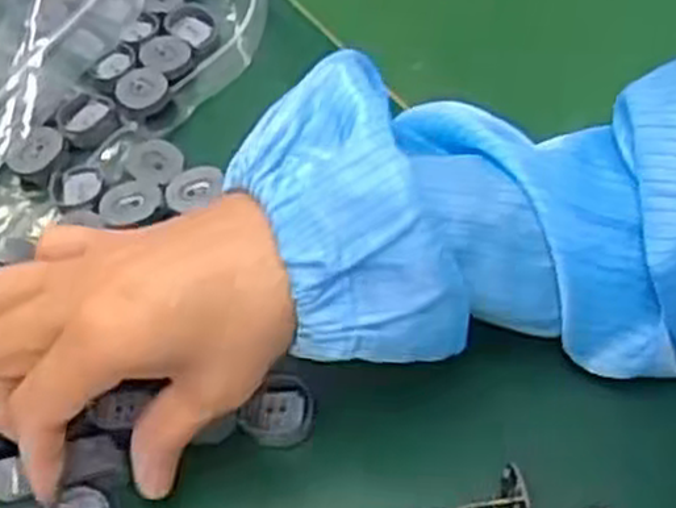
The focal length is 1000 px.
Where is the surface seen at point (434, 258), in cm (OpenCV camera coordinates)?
(3.3, 0.1, 33.8)

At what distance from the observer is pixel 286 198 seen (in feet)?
1.112

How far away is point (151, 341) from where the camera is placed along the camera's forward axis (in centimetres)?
33.8

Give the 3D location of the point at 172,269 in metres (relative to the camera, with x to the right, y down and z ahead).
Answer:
(-0.054, 0.005, 0.334)

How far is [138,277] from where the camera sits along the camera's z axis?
0.335 meters

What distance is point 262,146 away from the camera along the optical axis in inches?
14.20

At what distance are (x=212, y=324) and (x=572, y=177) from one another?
0.497ft

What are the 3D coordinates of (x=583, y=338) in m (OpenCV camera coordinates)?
(0.098, 0.034, 0.400)

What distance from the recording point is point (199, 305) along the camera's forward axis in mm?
335

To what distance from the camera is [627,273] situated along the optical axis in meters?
0.390

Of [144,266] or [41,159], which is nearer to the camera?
[144,266]

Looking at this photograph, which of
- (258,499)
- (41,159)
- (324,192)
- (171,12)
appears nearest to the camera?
(324,192)

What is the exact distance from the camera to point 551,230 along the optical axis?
37.9 centimetres

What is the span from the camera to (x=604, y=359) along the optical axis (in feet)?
1.319

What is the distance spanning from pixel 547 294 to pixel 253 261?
0.122 m

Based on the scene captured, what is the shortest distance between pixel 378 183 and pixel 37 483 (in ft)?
0.532

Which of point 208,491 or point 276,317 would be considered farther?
point 208,491

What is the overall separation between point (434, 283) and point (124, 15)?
29.4 centimetres

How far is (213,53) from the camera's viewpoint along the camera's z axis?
53.6cm

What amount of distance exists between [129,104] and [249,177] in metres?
0.178

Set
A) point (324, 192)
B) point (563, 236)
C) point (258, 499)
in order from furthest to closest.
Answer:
point (258, 499), point (563, 236), point (324, 192)

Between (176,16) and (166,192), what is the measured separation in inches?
4.81

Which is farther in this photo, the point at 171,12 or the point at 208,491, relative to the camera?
the point at 171,12
